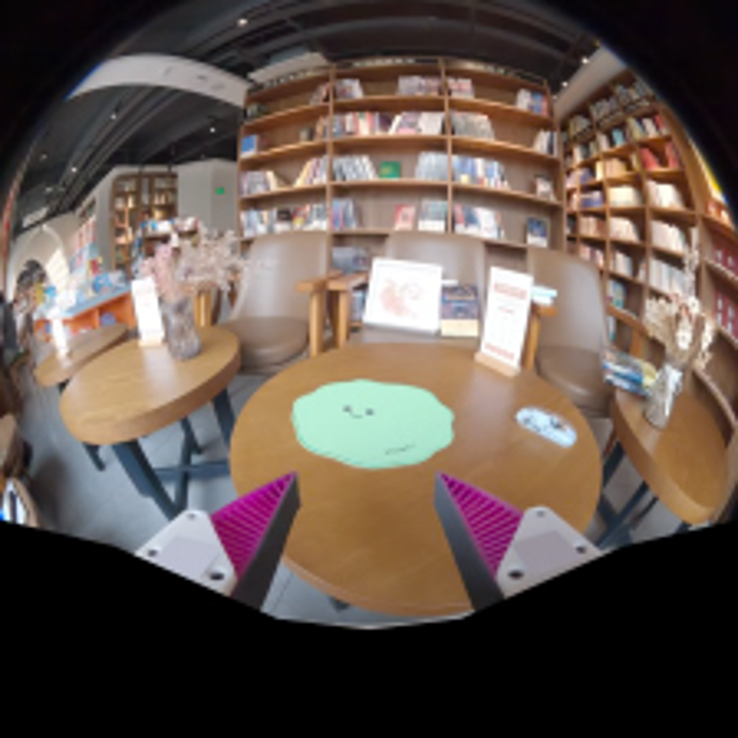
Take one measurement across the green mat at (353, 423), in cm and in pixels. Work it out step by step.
Physical span ≈ 24.2 cm
Edges: (294, 423), (453, 423)
Span in the image = 453 − 294 = 159 px
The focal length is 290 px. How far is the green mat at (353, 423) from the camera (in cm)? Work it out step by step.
Distance = focal length × physical span ÷ span in the image = 290 × 24.2 ÷ 159 = 44.1 cm
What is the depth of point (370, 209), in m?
2.112
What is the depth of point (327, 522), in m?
0.269
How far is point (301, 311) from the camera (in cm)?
128.7
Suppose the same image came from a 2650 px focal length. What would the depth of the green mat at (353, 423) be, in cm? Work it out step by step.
Distance = focal length × physical span ÷ span in the image = 2650 × 24.2 ÷ 159 = 403.3 cm
